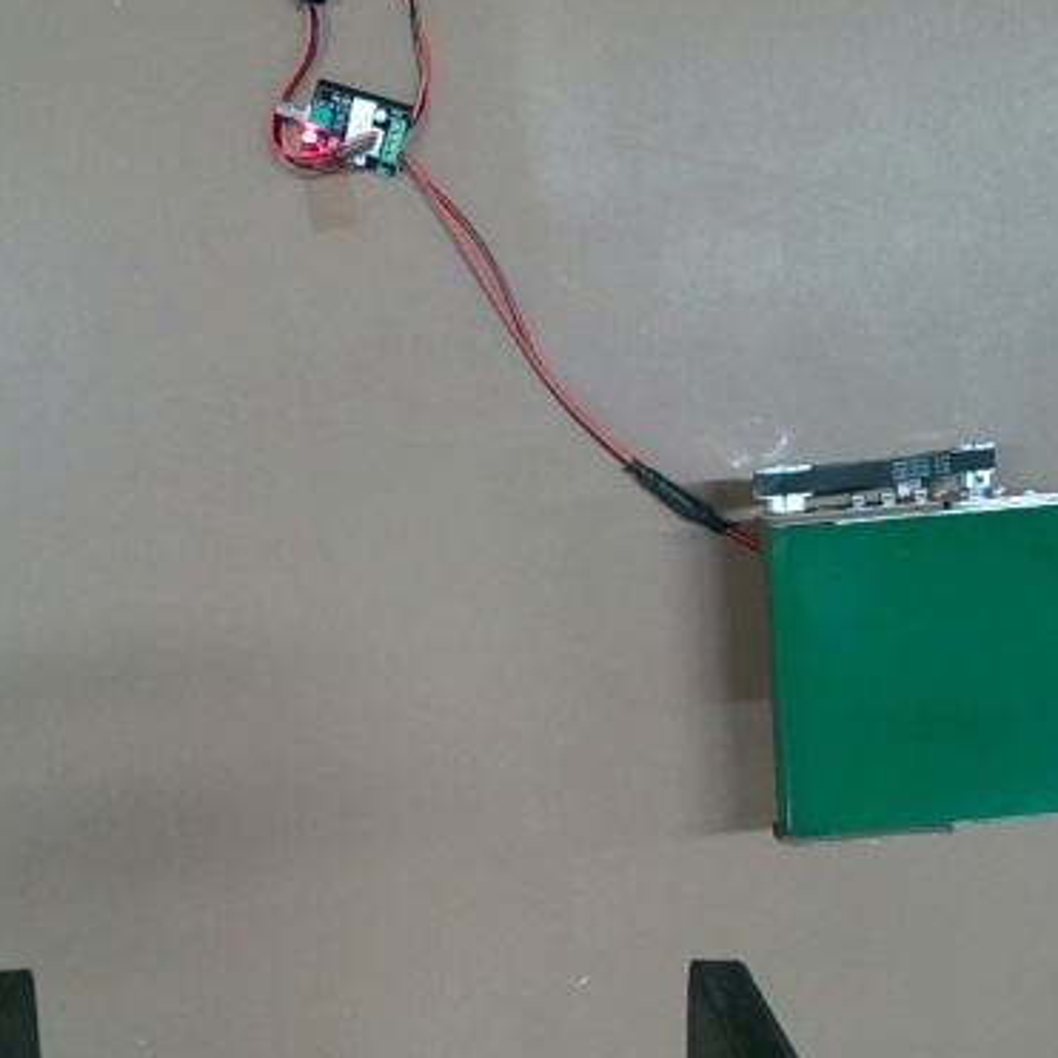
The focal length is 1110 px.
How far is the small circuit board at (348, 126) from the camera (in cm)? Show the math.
Physical span ≈ 4.9 cm
Endpoints: (307, 114), (402, 142)
Apparent span = √((402 - 307)² + (142 - 114)²) = 99 px
Distance from the camera = focal length · physical span / apparent span = 1110 · 4.9 / 99 = 54.9 cm
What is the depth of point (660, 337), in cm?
56.0
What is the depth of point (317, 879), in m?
0.605
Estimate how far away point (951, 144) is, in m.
0.543
